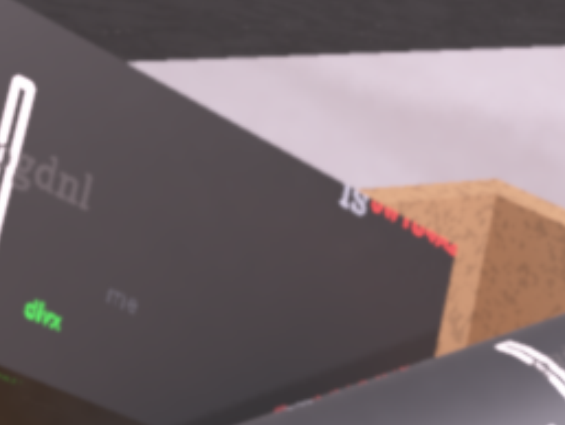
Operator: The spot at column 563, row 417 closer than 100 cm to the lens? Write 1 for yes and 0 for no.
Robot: 1
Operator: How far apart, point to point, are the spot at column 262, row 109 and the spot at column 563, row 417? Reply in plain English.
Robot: The distance is about 63.5 cm.
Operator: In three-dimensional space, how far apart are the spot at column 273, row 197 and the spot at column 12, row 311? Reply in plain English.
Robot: Roughly 8.5 cm.
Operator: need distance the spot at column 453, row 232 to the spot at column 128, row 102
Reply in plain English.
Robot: That's roughly 24.9 cm.
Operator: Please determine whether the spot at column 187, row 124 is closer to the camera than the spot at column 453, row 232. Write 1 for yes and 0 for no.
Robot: 1
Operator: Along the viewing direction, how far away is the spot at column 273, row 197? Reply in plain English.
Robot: It's roughly 54.1 cm from the lens.
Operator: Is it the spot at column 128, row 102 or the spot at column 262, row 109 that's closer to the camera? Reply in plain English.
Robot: The spot at column 128, row 102 is closest.
